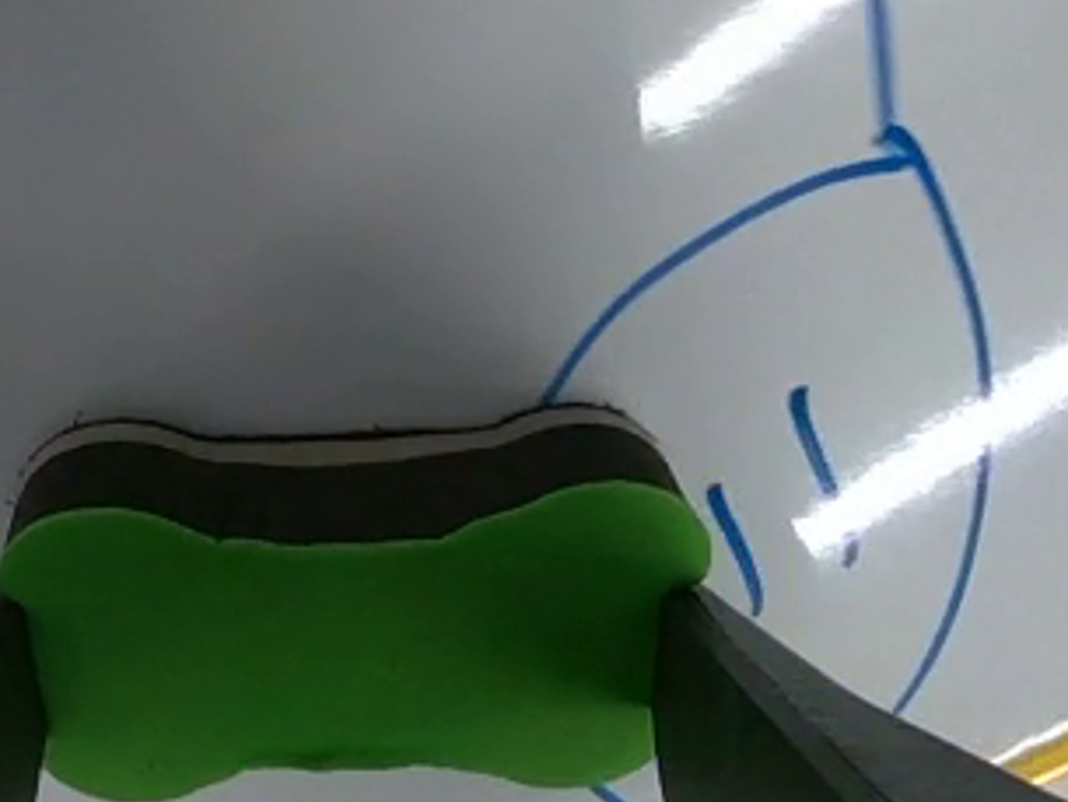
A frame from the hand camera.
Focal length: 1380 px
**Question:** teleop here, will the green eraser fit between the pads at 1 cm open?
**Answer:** No

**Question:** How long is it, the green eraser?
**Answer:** Approximately 6.5 cm

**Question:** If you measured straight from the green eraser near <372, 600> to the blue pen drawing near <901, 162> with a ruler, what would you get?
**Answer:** Approximately 6.8 cm

